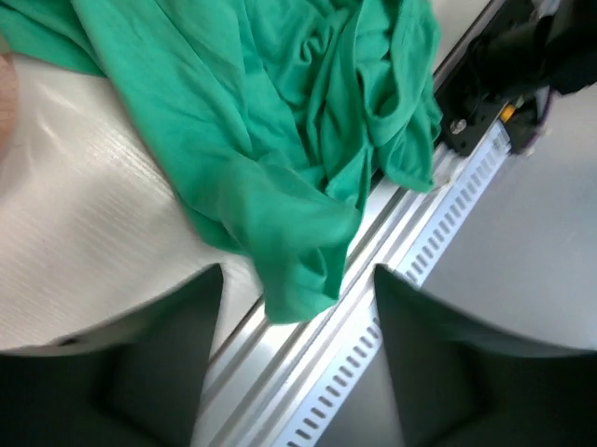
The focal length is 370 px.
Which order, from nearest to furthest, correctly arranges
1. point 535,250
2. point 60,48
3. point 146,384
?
point 146,384
point 60,48
point 535,250

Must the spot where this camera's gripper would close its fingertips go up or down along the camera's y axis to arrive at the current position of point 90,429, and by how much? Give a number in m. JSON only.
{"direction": "down", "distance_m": 0.017}

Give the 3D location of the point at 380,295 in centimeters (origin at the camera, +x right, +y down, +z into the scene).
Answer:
(2.9, 2.5, 13.6)

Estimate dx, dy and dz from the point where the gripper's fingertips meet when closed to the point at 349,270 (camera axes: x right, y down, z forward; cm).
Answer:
(4.5, 2.0, 18.0)

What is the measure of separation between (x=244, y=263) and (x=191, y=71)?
0.466 feet

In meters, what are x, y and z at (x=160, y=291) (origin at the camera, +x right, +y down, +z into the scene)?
(-0.101, 0.045, 0.264)

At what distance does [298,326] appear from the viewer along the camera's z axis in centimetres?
31.2

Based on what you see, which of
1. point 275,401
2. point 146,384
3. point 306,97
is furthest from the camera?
point 275,401

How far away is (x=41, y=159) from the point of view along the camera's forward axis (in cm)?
22.8

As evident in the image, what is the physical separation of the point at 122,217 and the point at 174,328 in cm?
18.3

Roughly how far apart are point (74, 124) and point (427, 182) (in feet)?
0.907

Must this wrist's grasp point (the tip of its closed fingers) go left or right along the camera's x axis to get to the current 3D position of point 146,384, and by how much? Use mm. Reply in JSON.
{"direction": "left", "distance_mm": 31}

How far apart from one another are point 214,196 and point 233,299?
0.092 m

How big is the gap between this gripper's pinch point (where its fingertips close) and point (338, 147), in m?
0.147

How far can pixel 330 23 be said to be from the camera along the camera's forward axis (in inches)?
9.86

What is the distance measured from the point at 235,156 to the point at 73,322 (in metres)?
0.155

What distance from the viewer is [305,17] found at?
0.858 ft

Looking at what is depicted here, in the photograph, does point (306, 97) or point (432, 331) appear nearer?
point (432, 331)

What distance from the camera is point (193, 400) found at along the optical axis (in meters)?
0.110

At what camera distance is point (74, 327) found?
0.794ft

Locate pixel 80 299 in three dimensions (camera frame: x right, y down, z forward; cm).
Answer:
(-14.7, 4.7, 24.3)

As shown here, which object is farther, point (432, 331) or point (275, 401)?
point (275, 401)

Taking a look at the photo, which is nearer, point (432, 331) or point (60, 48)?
point (432, 331)

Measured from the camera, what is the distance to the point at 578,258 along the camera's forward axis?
482 millimetres

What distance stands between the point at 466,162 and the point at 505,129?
7.2 cm

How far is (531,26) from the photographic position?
1.028 feet

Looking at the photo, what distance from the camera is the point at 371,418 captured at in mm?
354
